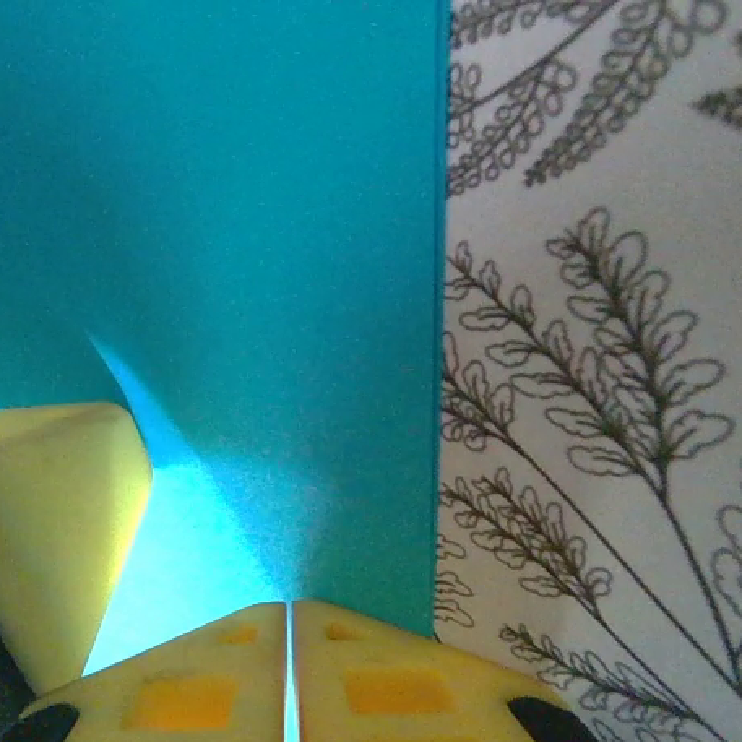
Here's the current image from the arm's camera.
- For the fingers to point straight at the teal paper at x=174, y=203, how much horizontal and vertical travel is needed in meters? Number only. Count right and down as positive.
= -0.014, -0.060
- How much reach is still needed along the approach axis to get level with the teal paper at x=174, y=203 in meters? Number only.
= 0.008
